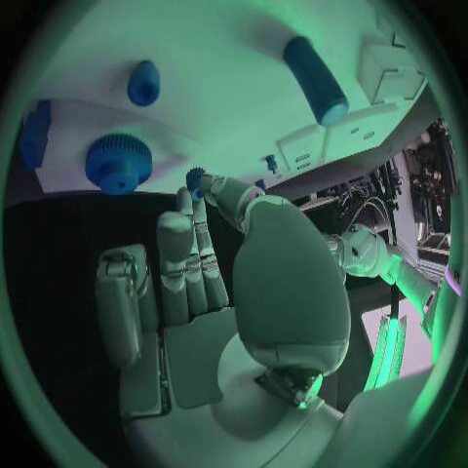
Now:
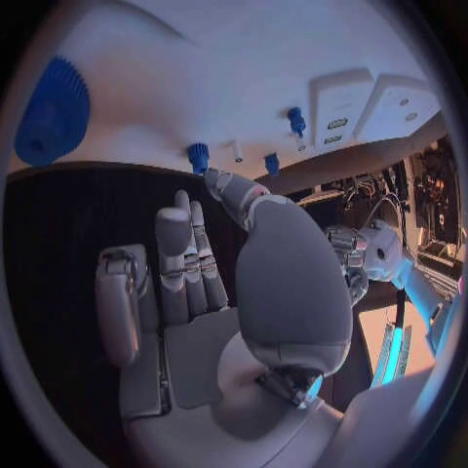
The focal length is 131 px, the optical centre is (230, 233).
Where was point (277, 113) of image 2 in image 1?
[257, 159]
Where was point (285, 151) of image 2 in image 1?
[269, 179]
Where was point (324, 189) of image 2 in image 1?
[319, 196]
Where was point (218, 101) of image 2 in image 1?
[220, 161]
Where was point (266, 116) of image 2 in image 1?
[250, 162]
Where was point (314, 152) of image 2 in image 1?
[293, 175]
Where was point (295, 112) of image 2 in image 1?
[270, 158]
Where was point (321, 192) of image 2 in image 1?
[316, 199]
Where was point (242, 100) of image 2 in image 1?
[234, 159]
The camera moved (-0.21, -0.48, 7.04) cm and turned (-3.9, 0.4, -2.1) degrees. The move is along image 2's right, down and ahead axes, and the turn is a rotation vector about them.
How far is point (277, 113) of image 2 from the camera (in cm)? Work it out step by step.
Same point in image 1: (257, 159)
Lens distortion: too large to triangulate
Depth by eye ~ 9.8 cm
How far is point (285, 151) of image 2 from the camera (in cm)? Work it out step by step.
Same point in image 1: (269, 179)
Lens distortion: too large to triangulate
Depth by eye ~ 17.7 cm
